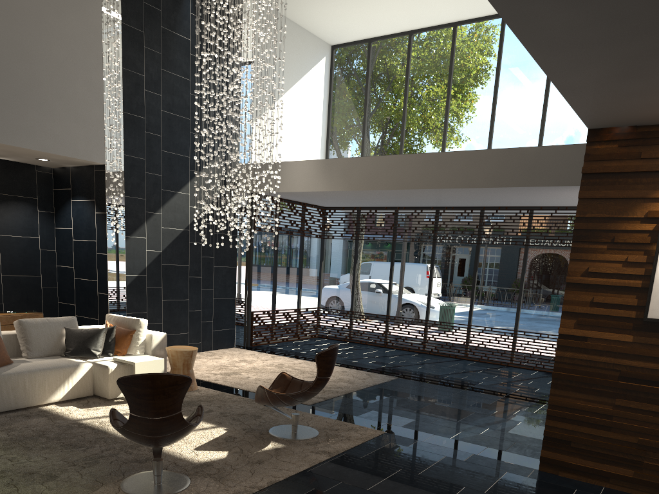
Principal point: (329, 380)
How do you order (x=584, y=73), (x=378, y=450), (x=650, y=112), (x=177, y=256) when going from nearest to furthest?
(x=584, y=73) < (x=650, y=112) < (x=378, y=450) < (x=177, y=256)

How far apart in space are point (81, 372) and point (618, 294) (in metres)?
5.33

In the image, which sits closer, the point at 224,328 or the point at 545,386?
the point at 545,386

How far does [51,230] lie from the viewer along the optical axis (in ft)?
27.7

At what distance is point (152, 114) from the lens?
26.5ft

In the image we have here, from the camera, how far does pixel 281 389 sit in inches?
222

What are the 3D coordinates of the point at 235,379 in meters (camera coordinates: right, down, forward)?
(-1.31, -0.01, 7.70)

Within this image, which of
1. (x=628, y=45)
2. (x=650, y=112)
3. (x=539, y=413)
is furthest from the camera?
(x=539, y=413)

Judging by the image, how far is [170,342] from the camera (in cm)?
904

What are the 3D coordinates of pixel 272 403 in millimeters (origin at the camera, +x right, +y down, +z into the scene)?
(-542, 223, 5280)

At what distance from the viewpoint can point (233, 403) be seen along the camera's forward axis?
21.1 ft

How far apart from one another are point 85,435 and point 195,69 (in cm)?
554

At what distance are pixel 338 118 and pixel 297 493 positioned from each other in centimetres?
959

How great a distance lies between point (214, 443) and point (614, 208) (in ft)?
12.5

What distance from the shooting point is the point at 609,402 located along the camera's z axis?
4.48 metres

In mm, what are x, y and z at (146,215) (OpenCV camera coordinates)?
(-2729, -2452, 8270)

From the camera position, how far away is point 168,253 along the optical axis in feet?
28.6

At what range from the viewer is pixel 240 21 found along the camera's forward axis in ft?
24.9

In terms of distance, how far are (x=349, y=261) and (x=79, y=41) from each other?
20.2 feet

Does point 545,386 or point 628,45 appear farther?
point 545,386

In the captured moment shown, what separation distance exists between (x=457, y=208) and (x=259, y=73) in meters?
4.24

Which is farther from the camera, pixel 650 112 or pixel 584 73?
pixel 650 112

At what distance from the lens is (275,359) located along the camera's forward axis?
368 inches
